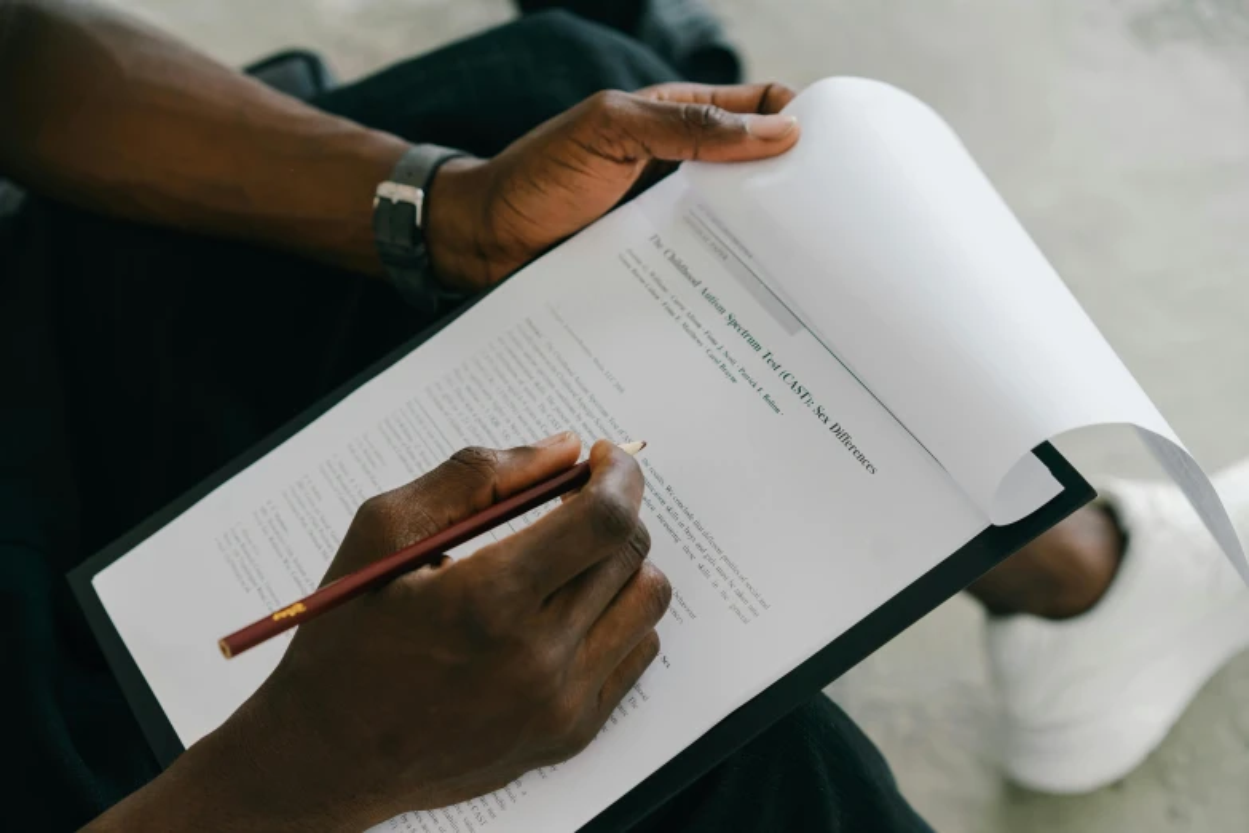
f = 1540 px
1. Can you estimate how wide the white paper at (618,378) actually is? No need to be exact. Reply in plain English.
Side to side, the width of the white paper at (618,378) is about 19 centimeters.
2. How wide should I open the fingers to get around the silver wristwatch? No need to be exact. Reply in plain English.
The real-world width of the silver wristwatch is close to 2 centimeters.
3. Am I right that the red pencil is wider than 2 centimeters? Yes or no?
no
4. Estimate the true distance between the red pencil at (409,557) and the black clipboard at (699,749). No need to be exact. Reply in plain English.
The direct distance between the red pencil at (409,557) and the black clipboard at (699,749) works out to 12 centimeters.
5. What is the real-world size of the white paper at (618,378) at its longest? No need to be exact. Reply in plain English.
Physically, the white paper at (618,378) is about 29 centimeters in length.
